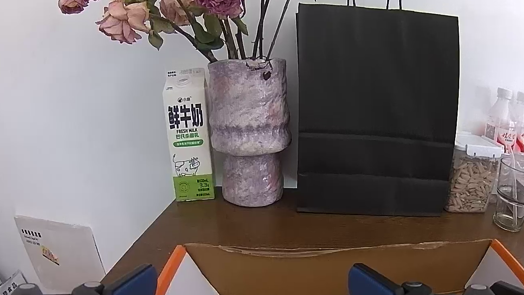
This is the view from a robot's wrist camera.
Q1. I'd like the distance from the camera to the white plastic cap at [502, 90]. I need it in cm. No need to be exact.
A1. 39cm.

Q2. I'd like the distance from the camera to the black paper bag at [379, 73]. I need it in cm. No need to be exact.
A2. 39cm.

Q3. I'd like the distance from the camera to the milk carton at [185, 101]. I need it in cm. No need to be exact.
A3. 47cm.

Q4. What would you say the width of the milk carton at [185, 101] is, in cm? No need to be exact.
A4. 7cm.

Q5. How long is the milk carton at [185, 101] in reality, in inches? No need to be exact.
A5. 9in.

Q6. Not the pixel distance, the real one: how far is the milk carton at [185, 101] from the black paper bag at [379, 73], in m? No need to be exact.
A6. 0.31m.

